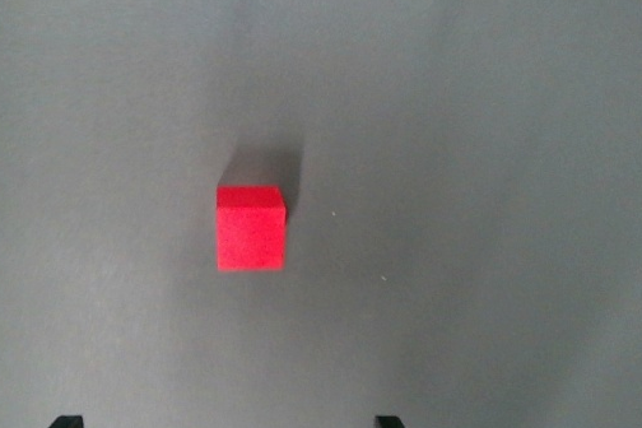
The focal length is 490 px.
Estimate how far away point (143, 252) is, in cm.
29.5
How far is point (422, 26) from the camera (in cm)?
24.6
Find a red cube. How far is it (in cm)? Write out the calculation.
Pixel: (250, 210)
Opposite edges: (251, 186), (251, 269)
Apparent size = 269 - 186 = 83 px
Real size ≈ 4.6 cm
Depth = focal length · real size / apparent size = 490 · 4.6 / 83 = 27.2 cm
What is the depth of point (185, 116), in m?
0.260
